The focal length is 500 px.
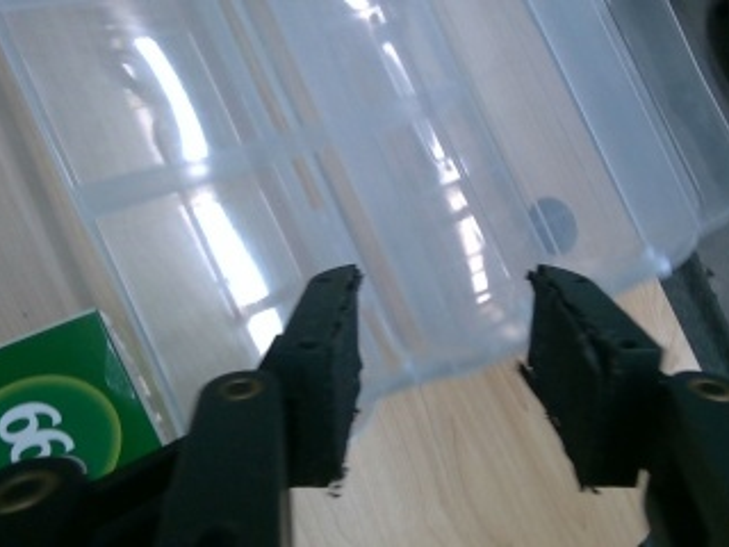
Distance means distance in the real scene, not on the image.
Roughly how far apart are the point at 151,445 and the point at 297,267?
14.7cm

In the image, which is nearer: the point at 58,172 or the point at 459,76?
the point at 58,172

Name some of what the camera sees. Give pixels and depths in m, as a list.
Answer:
- carton (26, 411): 0.196 m

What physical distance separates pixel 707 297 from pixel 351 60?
125.4 cm

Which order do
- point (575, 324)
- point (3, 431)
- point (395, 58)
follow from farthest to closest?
point (395, 58) → point (3, 431) → point (575, 324)

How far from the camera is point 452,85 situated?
39.3 centimetres

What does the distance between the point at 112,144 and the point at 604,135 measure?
0.397 metres

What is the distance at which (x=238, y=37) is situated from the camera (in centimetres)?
34.5

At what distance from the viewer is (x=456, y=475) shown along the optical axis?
332mm

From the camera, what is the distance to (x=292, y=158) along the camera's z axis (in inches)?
13.38

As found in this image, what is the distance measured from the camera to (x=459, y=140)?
385 mm

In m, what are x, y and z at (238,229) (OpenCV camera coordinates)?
(-0.079, -0.028, 0.319)

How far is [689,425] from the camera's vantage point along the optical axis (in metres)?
0.057

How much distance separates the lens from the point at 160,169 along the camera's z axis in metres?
0.312

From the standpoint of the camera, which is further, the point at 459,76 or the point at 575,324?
the point at 459,76

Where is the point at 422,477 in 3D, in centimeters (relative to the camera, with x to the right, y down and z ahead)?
(3.9, 13.5, 32.4)

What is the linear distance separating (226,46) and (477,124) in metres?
0.194

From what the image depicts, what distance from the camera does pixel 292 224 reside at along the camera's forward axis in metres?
0.331
